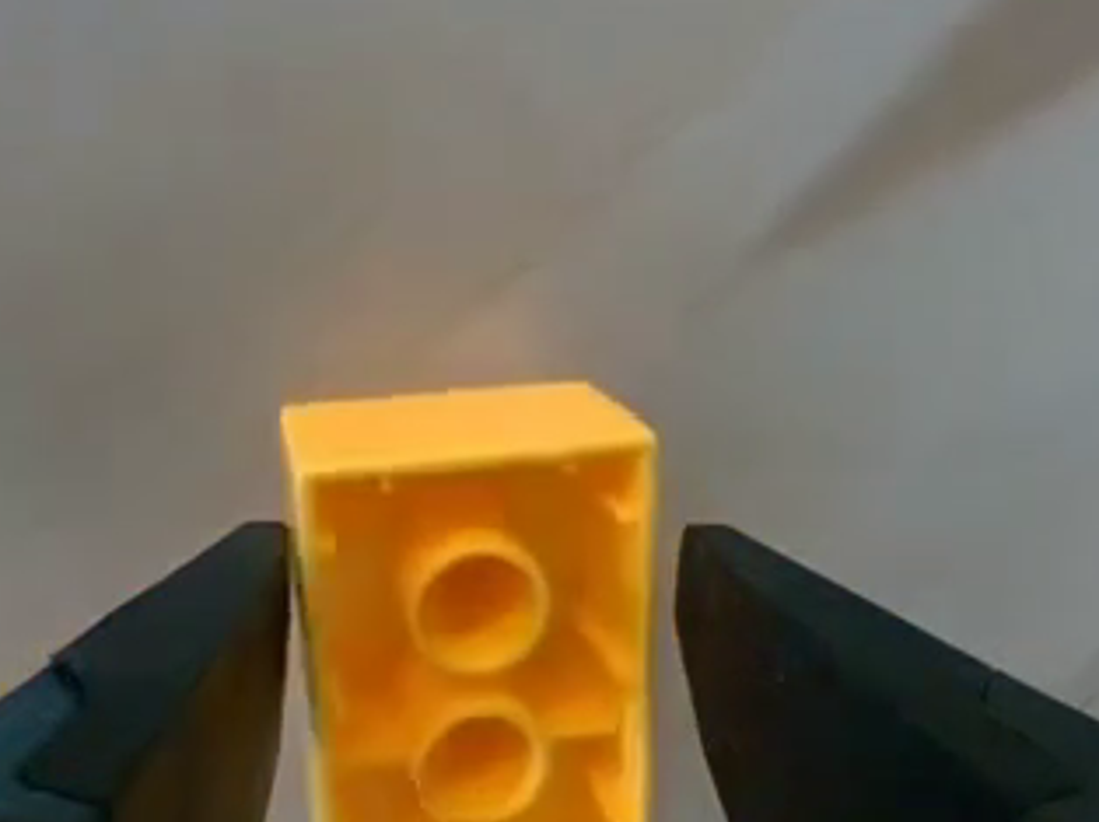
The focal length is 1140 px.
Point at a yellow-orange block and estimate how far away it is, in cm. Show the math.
Location: (467, 697)
Endpoints: (313, 692), (649, 692)
Apparent size = 649 − 313 = 336 px
Real size ≈ 3.1 cm
Depth = focal length × real size ÷ apparent size = 1140 × 3.1 ÷ 336 = 10.5 cm
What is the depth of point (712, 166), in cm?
11.7
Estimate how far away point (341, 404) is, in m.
0.116
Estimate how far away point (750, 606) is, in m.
0.089
